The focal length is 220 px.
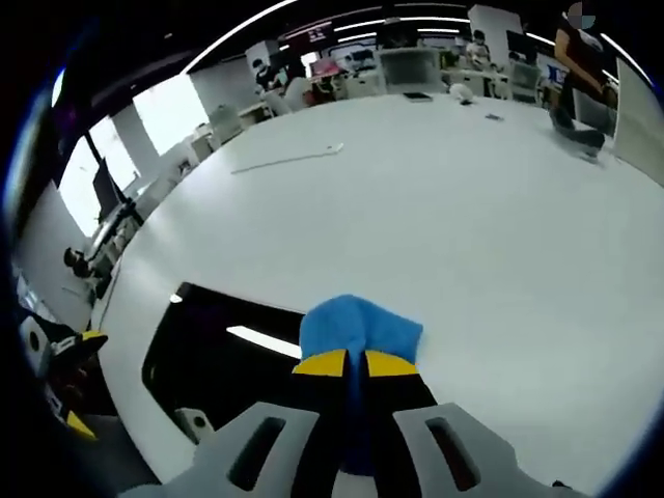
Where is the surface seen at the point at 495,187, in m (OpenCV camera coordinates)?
(0.189, -0.085, 0.222)

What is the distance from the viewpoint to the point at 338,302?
0.133 meters

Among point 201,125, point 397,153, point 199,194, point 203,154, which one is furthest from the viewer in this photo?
point 203,154

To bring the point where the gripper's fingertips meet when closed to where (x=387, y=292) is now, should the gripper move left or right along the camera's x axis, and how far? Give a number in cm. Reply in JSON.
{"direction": "right", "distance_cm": 2.2}

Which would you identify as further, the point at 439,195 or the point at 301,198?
the point at 301,198

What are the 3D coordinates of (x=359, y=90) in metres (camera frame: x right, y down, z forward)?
(0.157, -1.912, 2.037)

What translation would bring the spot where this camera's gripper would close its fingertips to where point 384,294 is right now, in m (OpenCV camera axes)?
(0.019, -0.024, 0.044)

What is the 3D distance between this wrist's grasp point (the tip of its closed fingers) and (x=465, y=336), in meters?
0.074

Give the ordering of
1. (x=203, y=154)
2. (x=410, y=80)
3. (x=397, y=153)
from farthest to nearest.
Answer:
(x=203, y=154) > (x=410, y=80) > (x=397, y=153)

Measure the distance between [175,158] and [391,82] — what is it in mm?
4675

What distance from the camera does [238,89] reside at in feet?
13.162

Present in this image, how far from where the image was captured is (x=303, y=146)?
447 mm

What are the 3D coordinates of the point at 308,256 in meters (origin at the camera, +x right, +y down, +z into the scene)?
(-0.037, 0.002, 0.219)

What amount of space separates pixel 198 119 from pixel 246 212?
5483mm

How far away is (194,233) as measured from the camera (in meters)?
0.328

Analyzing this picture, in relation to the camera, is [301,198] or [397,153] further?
[397,153]

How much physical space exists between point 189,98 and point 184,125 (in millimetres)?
727

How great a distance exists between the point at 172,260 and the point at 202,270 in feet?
0.384

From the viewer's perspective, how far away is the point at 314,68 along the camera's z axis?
1966 millimetres

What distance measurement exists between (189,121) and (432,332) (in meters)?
5.708

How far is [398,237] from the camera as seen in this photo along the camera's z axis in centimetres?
20.7

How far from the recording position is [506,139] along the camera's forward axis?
30.4 centimetres

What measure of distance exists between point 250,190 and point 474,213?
1.191 feet

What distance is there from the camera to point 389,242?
0.674ft

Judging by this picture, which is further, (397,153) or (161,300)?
(397,153)

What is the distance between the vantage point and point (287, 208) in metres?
0.288

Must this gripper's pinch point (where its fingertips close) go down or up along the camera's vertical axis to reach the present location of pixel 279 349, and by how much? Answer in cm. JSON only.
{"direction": "down", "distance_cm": 1.9}
